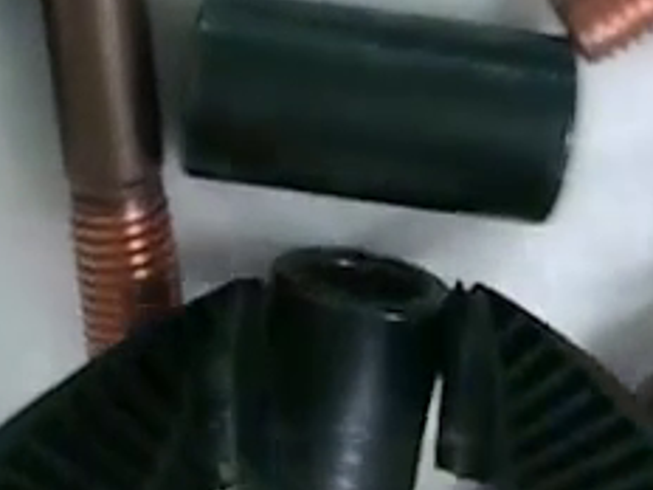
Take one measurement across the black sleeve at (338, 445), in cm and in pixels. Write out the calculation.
Physical size ≈ 1.7 cm
Edge pixels: (238, 424), (417, 462)
Size in pixels = √((417 − 238)² + (462 − 424)²) = 183 px
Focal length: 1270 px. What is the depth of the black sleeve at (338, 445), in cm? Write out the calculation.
Depth = focal length × physical size ÷ size in pixels = 1270 × 1.7 ÷ 183 = 11.8 cm
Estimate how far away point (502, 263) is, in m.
0.124
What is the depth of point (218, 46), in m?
0.104
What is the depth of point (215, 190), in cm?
12.2
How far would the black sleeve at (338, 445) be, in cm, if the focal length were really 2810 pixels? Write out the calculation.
Depth = focal length × physical size ÷ size in pixels = 2810 × 1.7 ÷ 183 = 26.1 cm
